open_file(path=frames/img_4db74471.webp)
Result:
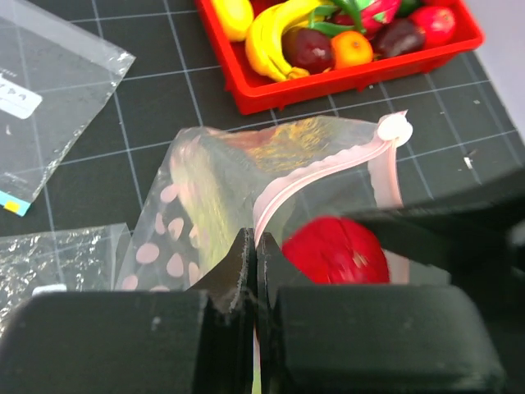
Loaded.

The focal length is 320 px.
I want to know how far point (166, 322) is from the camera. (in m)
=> 0.032
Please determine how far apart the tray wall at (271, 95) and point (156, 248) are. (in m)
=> 0.238
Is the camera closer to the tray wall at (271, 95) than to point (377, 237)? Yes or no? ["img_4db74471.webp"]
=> No
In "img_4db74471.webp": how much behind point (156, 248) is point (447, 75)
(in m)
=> 0.198
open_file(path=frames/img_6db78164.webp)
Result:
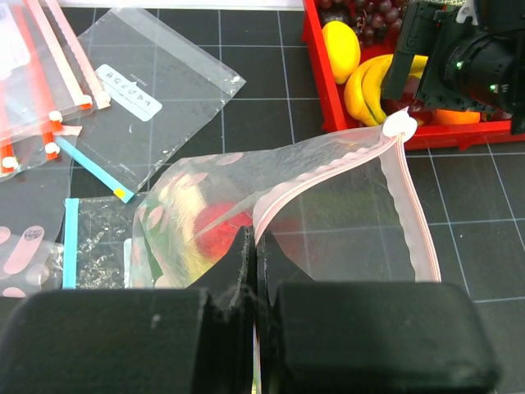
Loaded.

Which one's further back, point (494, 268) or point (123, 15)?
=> point (123, 15)
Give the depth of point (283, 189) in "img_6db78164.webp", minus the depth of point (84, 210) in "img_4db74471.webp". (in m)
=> -0.260
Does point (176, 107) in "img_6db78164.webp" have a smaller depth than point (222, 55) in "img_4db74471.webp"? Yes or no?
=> No
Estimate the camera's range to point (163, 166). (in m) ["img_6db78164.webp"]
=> 0.446
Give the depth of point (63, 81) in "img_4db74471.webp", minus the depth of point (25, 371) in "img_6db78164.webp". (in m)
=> 0.400
